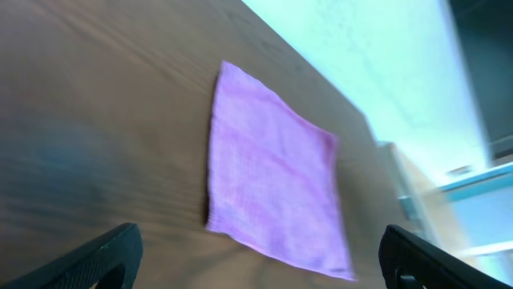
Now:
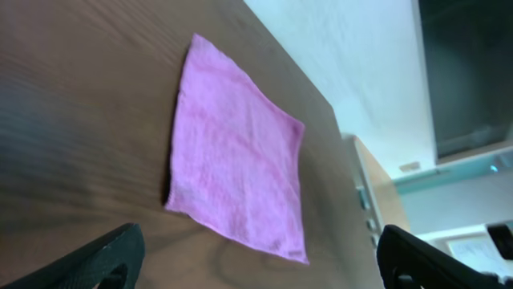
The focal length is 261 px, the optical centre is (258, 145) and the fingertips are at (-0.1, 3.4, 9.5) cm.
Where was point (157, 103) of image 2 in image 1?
[192, 129]
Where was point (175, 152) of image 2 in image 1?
[213, 174]
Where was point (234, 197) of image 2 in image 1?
[272, 215]
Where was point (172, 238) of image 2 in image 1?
[215, 259]
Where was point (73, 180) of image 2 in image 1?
[121, 207]
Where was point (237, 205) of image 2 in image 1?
[275, 223]
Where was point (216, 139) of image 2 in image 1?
[250, 158]
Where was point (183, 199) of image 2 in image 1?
[223, 220]
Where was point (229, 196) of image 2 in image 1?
[267, 214]
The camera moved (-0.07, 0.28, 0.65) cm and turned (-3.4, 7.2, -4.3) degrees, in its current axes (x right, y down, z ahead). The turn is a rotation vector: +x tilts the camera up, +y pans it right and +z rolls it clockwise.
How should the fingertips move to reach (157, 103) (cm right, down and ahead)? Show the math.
Same point in image 1: (192, 129)
Lens distortion: small
With the camera's turn undone = (192, 129) rotated by (3.4, -7.2, 4.3) degrees = (157, 106)
Parallax in y = 106 − 103 = 3 px, too small to triangulate
Estimated depth ≈ 27.5 cm
Right of the camera = (x − centre x) × depth / focal length = (157 − 258) × 27.5 / 261 = -10.6 cm
Down from the camera = (y − centre y) × depth / focal length = (103 − 145) × 27.5 / 261 = -4.4 cm
From the fingertips = (right, down, depth) − fingertips = (-10.6, -4.4, 27.5) − (-0.1, 3.4, 9.5) = (-10.5, -7.8, 18.0) cm
Between the fingers? no
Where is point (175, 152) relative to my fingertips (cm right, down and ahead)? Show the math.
Same point in image 1: (213, 174)
Lens distortion: small
With the camera's turn undone = (213, 174) rotated by (3.4, -7.2, 4.3) degrees = (177, 154)
Parallax in x = 177 − 175 = 2 px, too small to triangulate
Estimated depth ≈ 27.0 cm
Right of the camera = (x − centre x) × depth / focal length = (175 − 258) × 27.0 / 261 = -8.6 cm
Down from the camera = (y − centre y) × depth / focal length = (152 − 145) × 27.0 / 261 = 0.7 cm
From the fingertips = (right, down, depth) − fingertips = (-8.6, 0.7, 27.0) − (-0.1, 3.4, 9.5) = (-8.5, -2.7, 17.5) cm
Between the fingers? no
